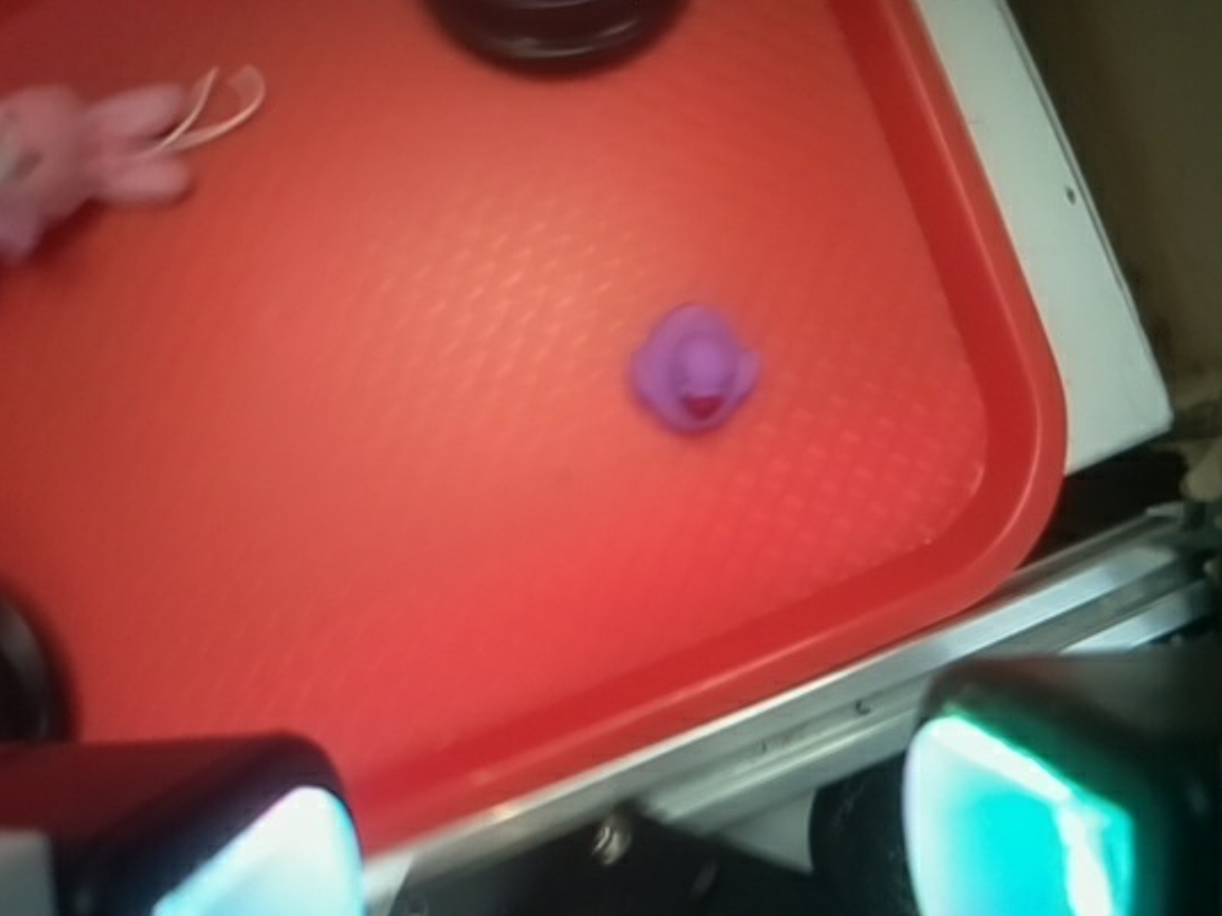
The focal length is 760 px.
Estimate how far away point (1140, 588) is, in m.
0.23
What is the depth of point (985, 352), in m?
0.24
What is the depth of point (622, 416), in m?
0.24
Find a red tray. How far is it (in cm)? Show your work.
Pixel: (412, 455)
Endpoints: (508, 74), (508, 798)
Span in pixels = 798 - 74 = 724 px
Actual span ≈ 23.0 cm
Distance from the camera = focal length · actual span / span in pixels = 760 · 23.0 / 724 = 24.1 cm
